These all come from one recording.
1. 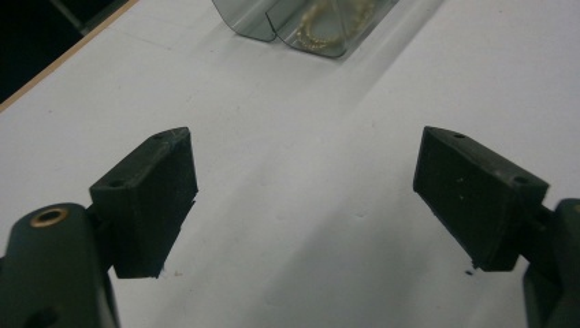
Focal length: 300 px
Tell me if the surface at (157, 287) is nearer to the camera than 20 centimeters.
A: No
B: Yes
B
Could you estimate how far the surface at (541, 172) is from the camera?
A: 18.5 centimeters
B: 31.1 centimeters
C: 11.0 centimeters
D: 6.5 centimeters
C
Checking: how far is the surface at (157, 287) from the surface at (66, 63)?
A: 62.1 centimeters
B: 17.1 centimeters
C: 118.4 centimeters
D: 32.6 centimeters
D
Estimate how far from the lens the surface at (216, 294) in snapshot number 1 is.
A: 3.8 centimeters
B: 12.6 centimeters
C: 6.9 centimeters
B
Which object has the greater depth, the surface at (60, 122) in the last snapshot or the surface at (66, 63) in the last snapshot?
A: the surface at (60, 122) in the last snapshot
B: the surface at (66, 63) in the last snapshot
B
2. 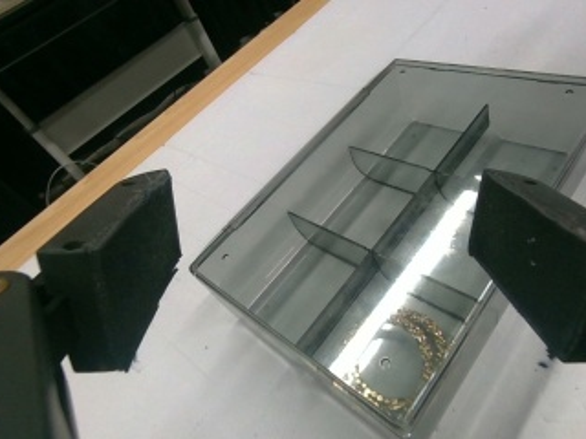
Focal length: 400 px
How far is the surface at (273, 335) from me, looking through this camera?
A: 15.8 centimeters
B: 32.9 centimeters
A
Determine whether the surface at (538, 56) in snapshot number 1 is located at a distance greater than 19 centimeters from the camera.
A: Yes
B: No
B
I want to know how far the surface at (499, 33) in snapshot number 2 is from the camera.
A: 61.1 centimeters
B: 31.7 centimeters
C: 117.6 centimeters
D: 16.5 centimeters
B
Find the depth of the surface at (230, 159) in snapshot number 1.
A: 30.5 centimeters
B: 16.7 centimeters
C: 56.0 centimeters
B
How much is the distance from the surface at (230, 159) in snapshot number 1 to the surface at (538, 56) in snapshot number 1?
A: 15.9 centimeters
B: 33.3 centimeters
A
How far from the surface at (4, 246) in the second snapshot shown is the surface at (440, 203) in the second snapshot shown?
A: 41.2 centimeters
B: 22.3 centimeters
A
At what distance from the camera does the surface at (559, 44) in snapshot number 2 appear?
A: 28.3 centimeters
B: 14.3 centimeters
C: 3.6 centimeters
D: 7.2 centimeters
A
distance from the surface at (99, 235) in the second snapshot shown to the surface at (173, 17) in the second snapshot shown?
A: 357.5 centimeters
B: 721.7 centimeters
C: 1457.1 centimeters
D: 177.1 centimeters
D
